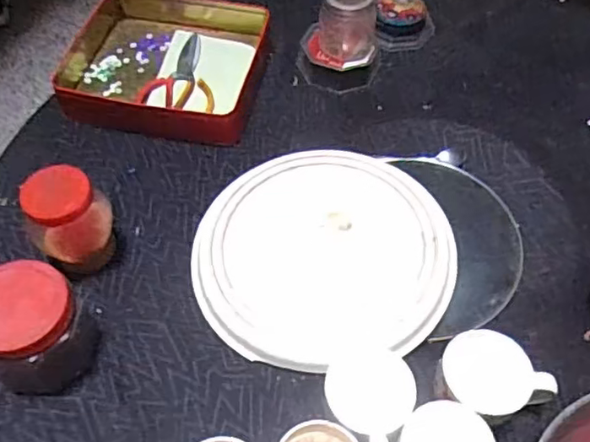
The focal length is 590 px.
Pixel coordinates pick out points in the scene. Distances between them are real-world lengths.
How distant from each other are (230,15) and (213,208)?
0.352 meters

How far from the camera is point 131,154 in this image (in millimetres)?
805

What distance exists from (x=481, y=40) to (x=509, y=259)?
1.329 ft

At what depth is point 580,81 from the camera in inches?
34.56

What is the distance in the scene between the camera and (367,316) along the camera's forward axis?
646 mm

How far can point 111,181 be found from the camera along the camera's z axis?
0.783 m

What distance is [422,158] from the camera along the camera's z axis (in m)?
0.802

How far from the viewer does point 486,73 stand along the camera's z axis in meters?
0.896

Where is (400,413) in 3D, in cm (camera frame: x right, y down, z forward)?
(9.6, 17.6, 53.5)

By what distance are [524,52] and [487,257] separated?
0.387 m

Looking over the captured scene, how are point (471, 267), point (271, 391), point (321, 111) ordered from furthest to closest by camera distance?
point (321, 111), point (471, 267), point (271, 391)

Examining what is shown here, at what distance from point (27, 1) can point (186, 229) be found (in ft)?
5.288

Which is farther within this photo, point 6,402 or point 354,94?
point 354,94

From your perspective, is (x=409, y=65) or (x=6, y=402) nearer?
(x=6, y=402)

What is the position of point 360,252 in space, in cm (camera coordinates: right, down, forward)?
(7.8, 3.7, 69.3)

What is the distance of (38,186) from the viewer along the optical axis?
618 millimetres

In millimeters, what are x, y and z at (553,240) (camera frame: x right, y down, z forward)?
(319, 24, 722)

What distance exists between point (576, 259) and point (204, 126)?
0.502 metres

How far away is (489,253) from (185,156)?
16.53 inches

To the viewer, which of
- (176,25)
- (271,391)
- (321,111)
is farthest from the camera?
(176,25)

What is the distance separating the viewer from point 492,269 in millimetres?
715

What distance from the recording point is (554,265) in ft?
2.308

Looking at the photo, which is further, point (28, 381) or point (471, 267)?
point (471, 267)
